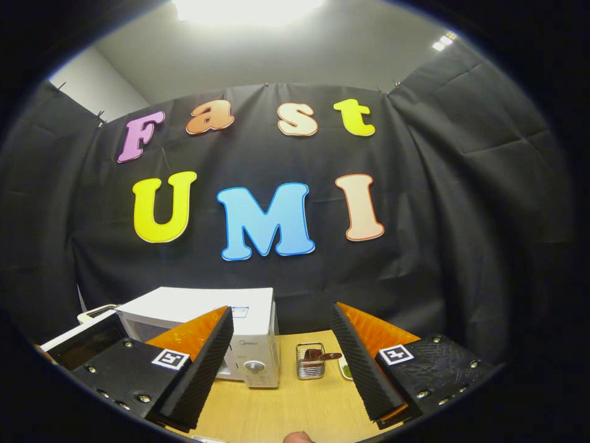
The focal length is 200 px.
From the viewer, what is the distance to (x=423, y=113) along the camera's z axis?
0.67 metres

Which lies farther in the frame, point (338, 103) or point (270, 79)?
point (270, 79)

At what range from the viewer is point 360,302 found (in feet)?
2.25

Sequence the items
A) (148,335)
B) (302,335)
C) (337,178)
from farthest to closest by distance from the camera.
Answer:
(337,178)
(302,335)
(148,335)

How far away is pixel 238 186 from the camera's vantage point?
28.17 inches

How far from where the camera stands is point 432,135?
25.70 inches

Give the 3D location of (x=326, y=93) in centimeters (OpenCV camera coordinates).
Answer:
(18.7, -79.4, 85.4)

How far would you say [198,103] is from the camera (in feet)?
2.46

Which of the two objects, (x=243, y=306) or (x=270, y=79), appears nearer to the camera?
(x=243, y=306)

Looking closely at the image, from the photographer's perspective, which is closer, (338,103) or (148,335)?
(148,335)

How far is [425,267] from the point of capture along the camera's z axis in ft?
2.28

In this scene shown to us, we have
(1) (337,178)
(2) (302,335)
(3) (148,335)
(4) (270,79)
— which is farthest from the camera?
(4) (270,79)

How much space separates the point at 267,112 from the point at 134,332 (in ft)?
3.55

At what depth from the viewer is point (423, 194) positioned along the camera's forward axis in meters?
0.73

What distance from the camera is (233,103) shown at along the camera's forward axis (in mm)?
771

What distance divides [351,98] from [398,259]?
97.4 centimetres

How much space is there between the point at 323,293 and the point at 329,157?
0.62 m

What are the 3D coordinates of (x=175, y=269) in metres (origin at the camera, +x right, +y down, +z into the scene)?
(-0.457, 0.208, 0.631)

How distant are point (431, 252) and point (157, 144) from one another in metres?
1.35

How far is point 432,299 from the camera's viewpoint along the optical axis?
65.2cm

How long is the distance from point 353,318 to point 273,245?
59.4 centimetres

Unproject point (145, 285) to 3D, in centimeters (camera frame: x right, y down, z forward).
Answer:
(-61.1, 29.8, 59.5)

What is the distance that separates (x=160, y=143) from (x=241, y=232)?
63.7 centimetres
